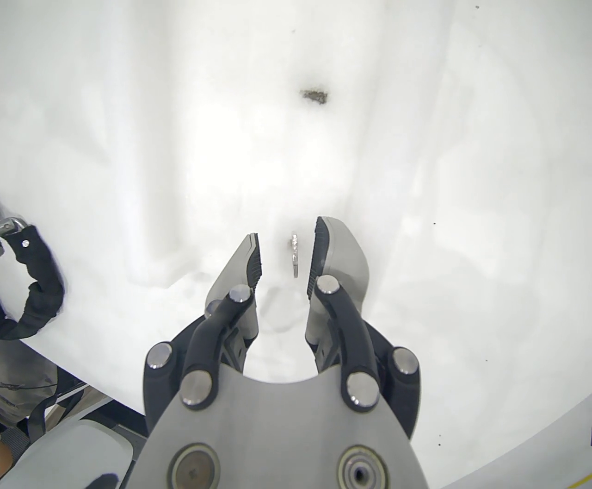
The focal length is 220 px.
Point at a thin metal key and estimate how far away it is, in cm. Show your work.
Location: (294, 254)
Opposite edges: (294, 233), (295, 278)
Apparent span = sqrt((295 - 294)**2 + (278 - 233)**2) = 45 px
True span ~ 3.4 cm
Depth = focal length * true span / apparent span = 220 * 3.4 / 45 = 16.6 cm
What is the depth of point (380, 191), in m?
0.13
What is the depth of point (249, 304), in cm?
8.2
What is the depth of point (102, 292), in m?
0.24
